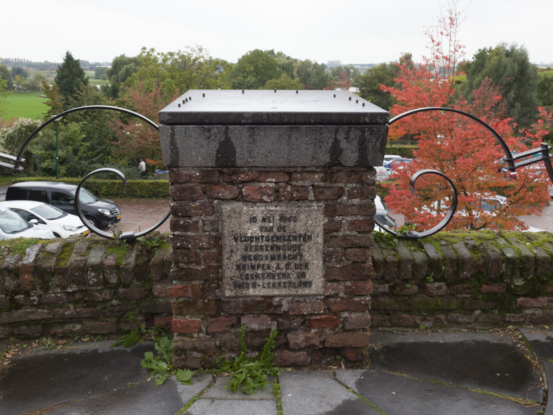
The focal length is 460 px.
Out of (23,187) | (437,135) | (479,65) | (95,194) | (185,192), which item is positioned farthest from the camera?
(479,65)

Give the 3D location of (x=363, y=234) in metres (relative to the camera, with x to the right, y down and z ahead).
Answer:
(0.56, 0.18, 2.97)

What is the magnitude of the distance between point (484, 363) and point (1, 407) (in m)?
3.12

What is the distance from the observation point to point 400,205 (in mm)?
9836

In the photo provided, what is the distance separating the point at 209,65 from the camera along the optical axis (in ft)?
84.4

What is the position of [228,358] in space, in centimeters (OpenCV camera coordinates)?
(-32, 101, 311)

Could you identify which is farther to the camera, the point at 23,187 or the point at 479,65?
the point at 479,65

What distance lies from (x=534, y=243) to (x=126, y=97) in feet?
76.5

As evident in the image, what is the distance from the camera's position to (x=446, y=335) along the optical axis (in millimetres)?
3575

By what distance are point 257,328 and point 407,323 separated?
52.0 inches

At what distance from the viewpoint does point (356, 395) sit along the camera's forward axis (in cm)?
285

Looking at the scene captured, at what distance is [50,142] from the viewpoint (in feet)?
75.1

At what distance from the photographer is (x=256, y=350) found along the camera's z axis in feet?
10.2

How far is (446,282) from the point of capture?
3.63m

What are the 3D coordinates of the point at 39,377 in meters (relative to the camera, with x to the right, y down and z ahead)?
(-1.57, 1.13, 3.12)

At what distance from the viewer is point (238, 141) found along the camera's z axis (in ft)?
9.10

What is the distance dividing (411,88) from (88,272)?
864 cm

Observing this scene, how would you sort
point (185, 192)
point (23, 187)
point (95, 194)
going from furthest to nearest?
point (95, 194), point (23, 187), point (185, 192)

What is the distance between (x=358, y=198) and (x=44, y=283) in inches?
93.3

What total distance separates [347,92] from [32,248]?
2.83 metres

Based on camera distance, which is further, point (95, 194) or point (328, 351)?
point (95, 194)

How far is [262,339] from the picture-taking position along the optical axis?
3.10 metres

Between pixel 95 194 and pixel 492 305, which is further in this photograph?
pixel 95 194
